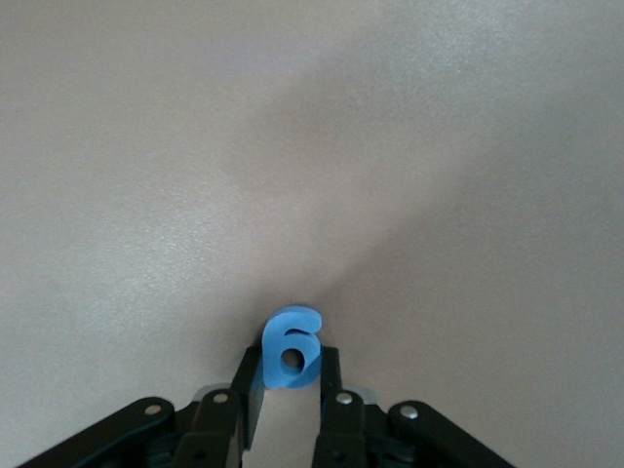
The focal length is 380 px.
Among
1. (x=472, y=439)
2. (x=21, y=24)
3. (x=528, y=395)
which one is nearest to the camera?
(x=472, y=439)

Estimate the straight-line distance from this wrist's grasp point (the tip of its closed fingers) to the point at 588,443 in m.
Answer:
0.13

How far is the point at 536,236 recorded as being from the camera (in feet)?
0.50

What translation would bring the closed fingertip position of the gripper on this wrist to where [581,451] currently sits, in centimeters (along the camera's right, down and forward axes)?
(12.7, 3.2, 0.1)

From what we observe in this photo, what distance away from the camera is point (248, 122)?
14.6 cm

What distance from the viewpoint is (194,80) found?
0.14m

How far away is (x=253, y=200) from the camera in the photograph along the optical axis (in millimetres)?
150

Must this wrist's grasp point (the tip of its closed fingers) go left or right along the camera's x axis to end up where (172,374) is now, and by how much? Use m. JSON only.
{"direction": "left", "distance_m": 0.051}

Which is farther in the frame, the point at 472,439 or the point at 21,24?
the point at 21,24

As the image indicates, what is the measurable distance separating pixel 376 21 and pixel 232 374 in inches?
6.00

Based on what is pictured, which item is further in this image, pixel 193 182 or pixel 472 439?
pixel 193 182

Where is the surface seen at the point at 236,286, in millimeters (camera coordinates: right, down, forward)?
(-32, 20, 155)

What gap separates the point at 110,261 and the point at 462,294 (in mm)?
145

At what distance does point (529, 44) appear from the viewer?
14.1 cm

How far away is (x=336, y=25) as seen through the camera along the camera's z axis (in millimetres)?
141

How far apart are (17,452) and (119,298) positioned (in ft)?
0.28

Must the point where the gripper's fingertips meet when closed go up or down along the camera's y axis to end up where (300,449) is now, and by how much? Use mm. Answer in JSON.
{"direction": "down", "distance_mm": 31}

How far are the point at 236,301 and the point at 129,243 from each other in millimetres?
50

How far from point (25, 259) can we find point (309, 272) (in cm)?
11.7

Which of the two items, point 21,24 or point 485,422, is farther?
point 485,422

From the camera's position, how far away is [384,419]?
0.378 ft

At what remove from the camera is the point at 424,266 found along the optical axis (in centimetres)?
15.4

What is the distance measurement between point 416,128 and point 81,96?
130mm

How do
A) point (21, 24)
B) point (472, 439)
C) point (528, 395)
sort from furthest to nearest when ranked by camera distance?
1. point (528, 395)
2. point (21, 24)
3. point (472, 439)

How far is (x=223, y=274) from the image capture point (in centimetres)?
15.5

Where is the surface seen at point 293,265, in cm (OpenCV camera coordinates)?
(-0.9, 1.1, 15.4)

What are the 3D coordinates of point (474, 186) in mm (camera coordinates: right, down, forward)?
(63, -20, 149)
